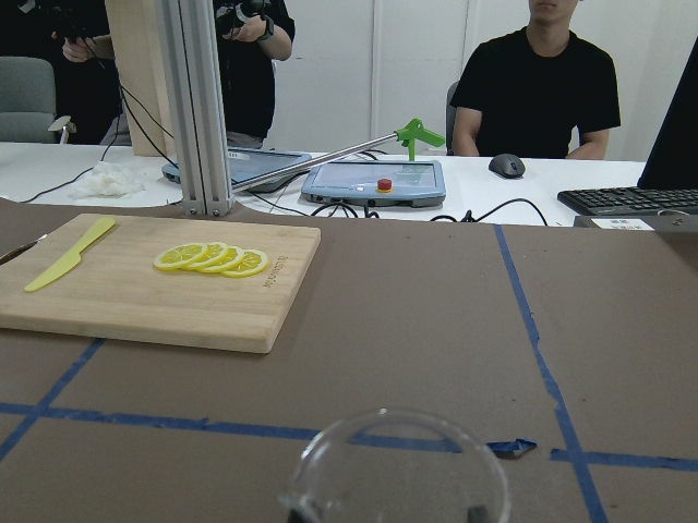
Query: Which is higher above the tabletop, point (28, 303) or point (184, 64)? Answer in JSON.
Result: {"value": "point (184, 64)"}
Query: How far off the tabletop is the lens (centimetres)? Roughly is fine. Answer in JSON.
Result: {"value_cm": 28}
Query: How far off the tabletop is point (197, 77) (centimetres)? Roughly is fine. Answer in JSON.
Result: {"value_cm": 19}
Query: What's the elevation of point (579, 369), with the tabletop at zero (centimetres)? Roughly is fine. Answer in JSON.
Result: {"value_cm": 0}
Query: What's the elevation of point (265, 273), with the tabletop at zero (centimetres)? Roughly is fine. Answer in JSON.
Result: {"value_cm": 2}
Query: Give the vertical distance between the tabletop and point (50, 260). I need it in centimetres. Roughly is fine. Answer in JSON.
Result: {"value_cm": 2}
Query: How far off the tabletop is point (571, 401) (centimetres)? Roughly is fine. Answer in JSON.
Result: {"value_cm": 0}
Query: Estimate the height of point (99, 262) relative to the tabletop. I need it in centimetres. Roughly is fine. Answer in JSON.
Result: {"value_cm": 2}
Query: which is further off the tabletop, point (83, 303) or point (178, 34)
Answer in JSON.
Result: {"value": "point (178, 34)"}
